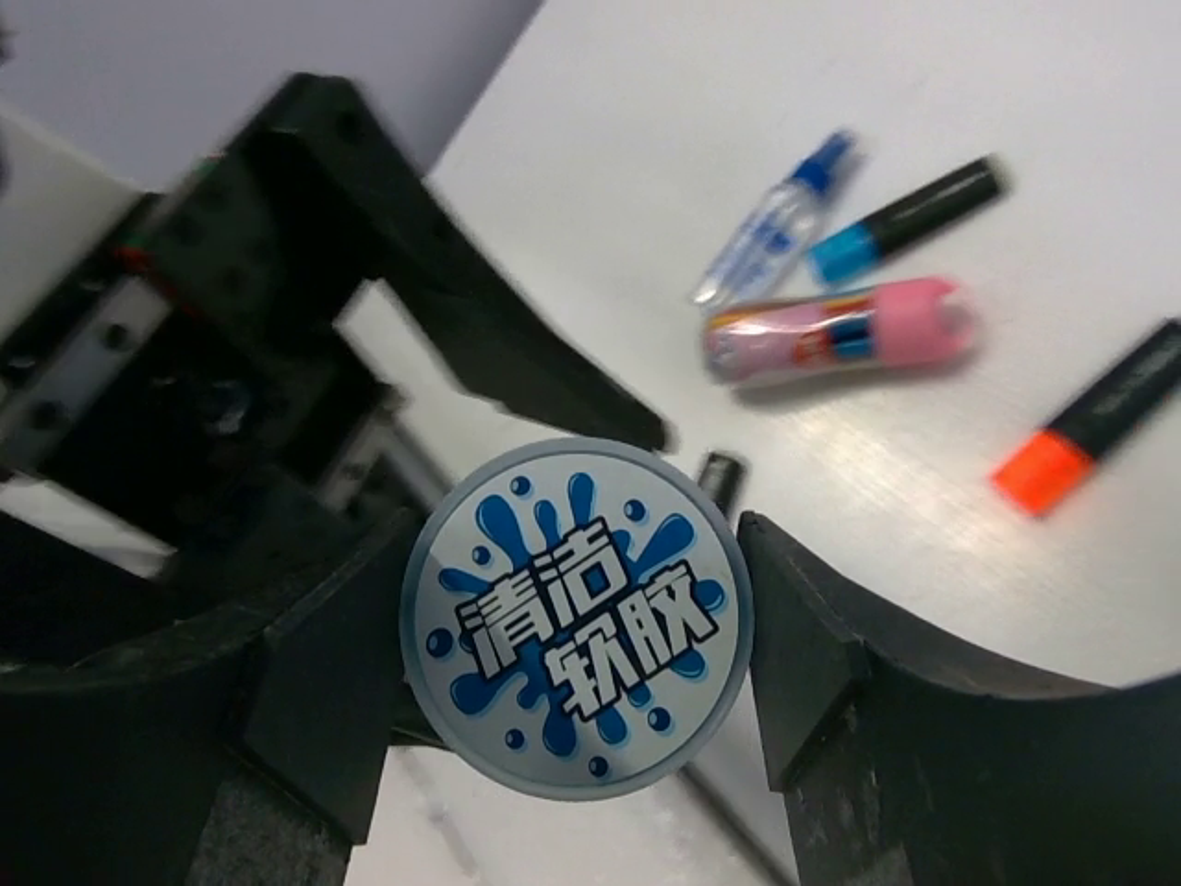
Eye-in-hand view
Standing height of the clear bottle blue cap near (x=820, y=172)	23 mm.
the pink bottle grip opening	36 mm.
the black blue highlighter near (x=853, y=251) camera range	400 mm.
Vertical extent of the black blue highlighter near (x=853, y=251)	15 mm.
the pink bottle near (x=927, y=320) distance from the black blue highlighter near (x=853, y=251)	74 mm.
